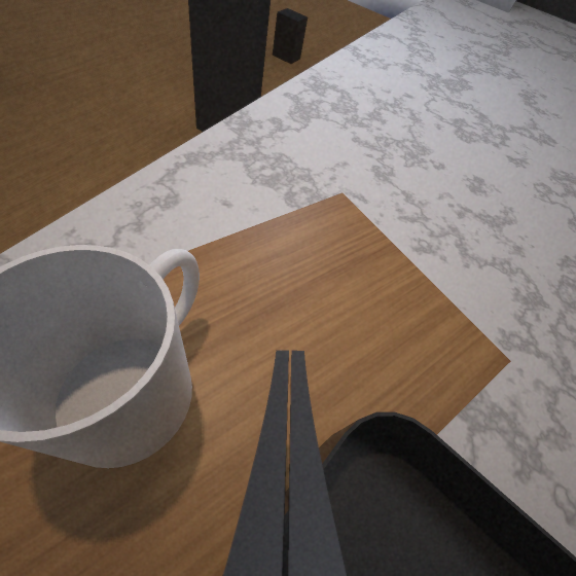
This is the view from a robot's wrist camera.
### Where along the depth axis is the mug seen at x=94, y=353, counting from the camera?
21.8 cm

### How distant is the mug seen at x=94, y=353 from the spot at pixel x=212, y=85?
176.4 cm

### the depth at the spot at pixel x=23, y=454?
18.5 cm

